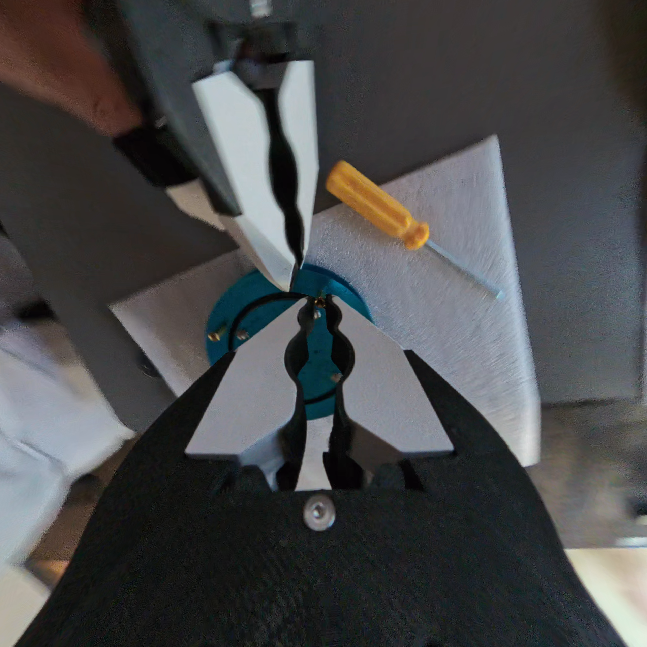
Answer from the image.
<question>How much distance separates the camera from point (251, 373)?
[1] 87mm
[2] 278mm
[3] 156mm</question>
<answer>1</answer>
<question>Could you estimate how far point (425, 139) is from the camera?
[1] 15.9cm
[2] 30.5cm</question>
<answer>1</answer>
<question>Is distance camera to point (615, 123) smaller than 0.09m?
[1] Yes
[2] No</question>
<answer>2</answer>
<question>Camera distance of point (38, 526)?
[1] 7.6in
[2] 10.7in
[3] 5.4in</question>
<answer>2</answer>
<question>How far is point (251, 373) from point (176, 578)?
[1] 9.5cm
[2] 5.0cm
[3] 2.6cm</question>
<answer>2</answer>
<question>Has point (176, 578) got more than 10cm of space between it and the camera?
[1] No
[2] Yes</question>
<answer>1</answer>
